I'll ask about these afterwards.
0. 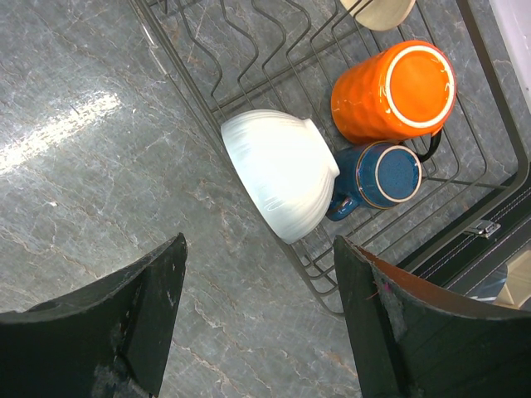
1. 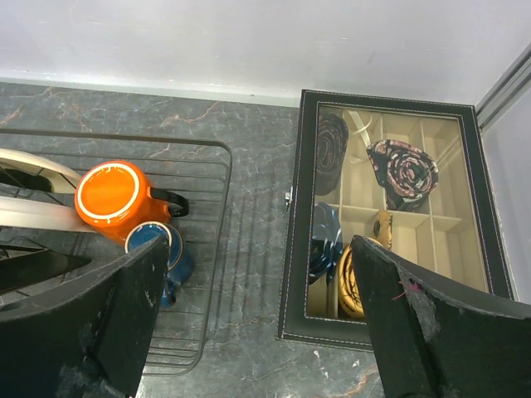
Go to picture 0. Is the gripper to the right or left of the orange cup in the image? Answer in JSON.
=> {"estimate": "left"}
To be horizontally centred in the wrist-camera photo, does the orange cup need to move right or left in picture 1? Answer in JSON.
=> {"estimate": "right"}
